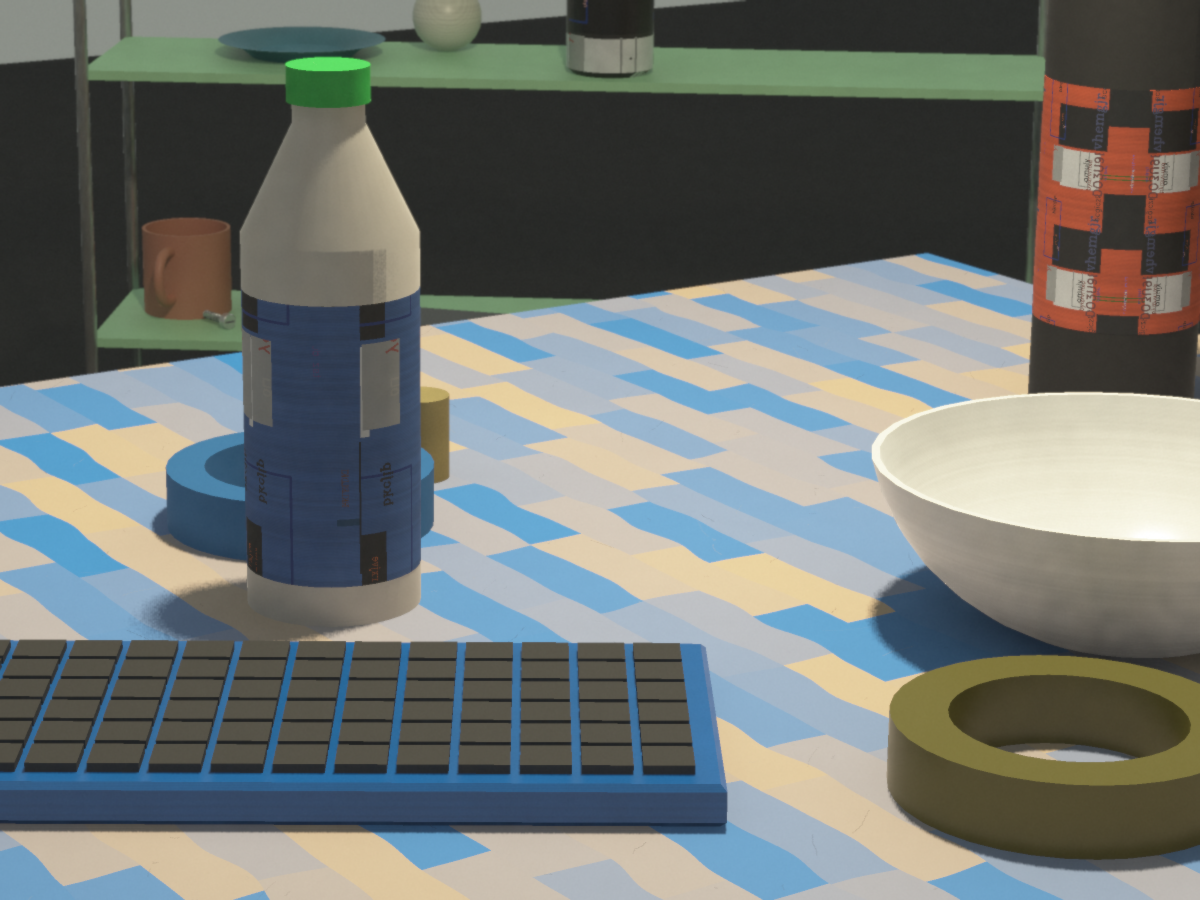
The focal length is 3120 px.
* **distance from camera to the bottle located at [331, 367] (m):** 1.103
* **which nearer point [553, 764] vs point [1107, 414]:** point [553, 764]
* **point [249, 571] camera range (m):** 1.146
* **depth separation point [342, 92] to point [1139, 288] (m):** 0.298
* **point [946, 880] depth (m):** 0.923
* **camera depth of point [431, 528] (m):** 1.243
